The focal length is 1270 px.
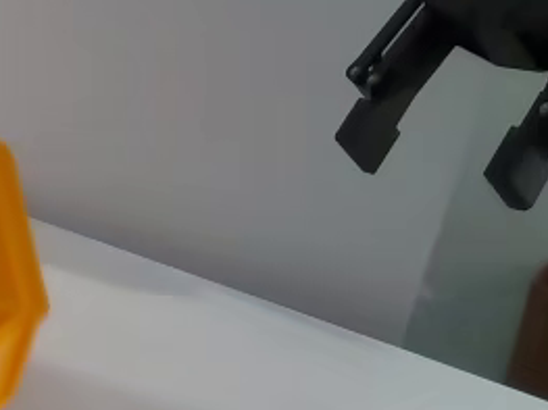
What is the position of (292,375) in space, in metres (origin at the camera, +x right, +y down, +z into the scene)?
(0.010, 0.093, 0.696)

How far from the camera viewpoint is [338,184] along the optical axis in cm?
84.1

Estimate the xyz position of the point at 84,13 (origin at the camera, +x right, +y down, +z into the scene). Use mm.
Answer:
(-125, -127, 843)

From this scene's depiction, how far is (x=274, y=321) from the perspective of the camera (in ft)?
2.530

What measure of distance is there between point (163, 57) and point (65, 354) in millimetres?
269

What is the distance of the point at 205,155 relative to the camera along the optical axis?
84.9cm

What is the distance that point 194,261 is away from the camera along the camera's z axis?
33.97 inches

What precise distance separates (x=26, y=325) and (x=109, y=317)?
7.31 inches

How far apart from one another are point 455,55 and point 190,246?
219 mm

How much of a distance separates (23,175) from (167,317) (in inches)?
7.80

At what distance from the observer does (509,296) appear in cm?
259.7

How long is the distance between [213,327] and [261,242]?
0.134 m

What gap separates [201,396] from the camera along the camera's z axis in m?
0.633

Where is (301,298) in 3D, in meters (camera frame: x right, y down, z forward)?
(0.018, 0.063, 0.858)

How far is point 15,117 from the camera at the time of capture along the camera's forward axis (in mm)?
862

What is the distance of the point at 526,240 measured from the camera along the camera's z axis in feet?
8.428

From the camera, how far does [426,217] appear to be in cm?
83.8
